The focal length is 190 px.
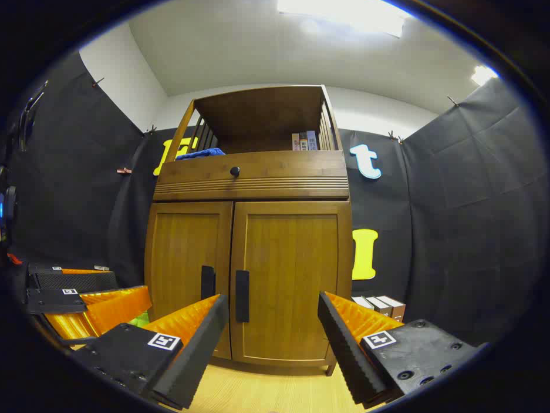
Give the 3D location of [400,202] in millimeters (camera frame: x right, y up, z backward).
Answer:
(768, 28, -976)

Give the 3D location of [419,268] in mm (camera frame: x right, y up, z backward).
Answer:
(830, -392, -784)

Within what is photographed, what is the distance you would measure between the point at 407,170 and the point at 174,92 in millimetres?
2716

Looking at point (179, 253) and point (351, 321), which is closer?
point (351, 321)

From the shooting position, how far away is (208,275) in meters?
0.38

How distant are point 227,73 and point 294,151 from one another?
2.06m

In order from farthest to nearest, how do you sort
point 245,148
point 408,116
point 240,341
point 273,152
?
1. point 408,116
2. point 245,148
3. point 273,152
4. point 240,341

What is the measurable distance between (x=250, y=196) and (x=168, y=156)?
36.9 centimetres

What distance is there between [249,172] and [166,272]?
38.2 cm

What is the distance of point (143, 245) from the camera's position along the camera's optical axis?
89.0 centimetres

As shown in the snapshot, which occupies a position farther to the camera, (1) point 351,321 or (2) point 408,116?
(2) point 408,116

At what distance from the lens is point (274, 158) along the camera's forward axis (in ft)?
1.61

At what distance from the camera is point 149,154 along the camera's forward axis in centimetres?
103.0

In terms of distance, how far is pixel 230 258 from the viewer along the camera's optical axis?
0.42m

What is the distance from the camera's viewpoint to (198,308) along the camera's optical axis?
11.1 centimetres

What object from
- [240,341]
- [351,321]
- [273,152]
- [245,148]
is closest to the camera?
[351,321]

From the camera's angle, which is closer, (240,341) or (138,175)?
(240,341)

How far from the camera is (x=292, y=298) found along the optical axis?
37.4 centimetres

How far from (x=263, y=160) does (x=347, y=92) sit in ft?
6.90

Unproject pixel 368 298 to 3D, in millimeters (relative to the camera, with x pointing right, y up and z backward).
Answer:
(339, -372, -545)

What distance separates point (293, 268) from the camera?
1.290 feet

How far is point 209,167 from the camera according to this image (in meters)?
0.50

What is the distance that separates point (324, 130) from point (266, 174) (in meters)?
0.42
